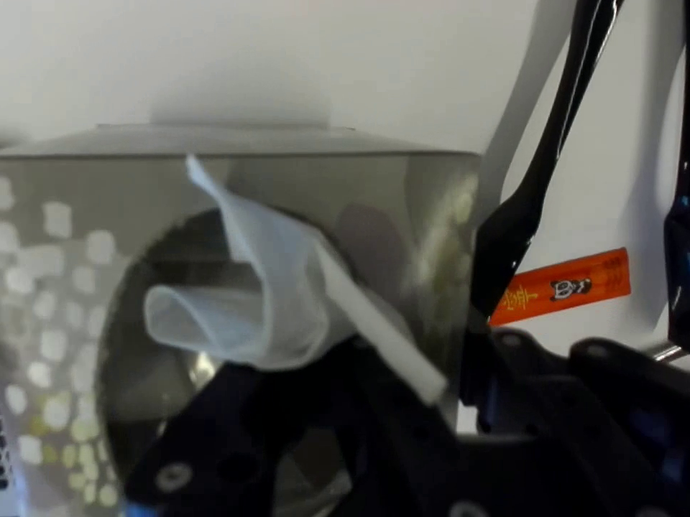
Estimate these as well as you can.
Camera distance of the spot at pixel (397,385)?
About 10.6 cm.

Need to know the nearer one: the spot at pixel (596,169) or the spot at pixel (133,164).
The spot at pixel (133,164).

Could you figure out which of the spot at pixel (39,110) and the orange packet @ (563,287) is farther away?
The orange packet @ (563,287).

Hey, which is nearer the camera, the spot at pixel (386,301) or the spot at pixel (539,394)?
The spot at pixel (539,394).

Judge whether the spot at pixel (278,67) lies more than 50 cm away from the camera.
No.

